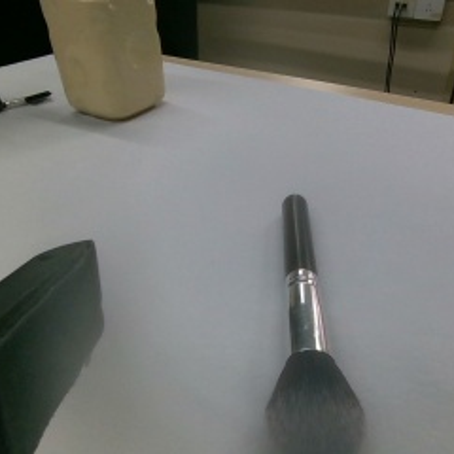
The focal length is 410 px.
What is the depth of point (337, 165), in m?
0.33
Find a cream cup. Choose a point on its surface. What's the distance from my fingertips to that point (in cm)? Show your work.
Where the fingertips would meet: pixel (294, 250), depth ≈ 11.2 cm
Cream cup: pixel (106, 53), depth ≈ 36.4 cm
Forward = object depth − fingertip depth = 36.4 − 11.2 = 25.2 cm
Right of the fingertips ≈ -14.7 cm
Down from the fingertips ≈ -16.0 cm
Straight-line distance = √(forward² + right² + down²) = √(25.2² + (-14.7)² + (-16.0)²) = 33.3 cm
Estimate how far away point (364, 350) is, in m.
0.18
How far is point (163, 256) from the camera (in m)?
0.24
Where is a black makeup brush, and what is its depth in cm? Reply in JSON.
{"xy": [303, 301], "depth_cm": 18.9}
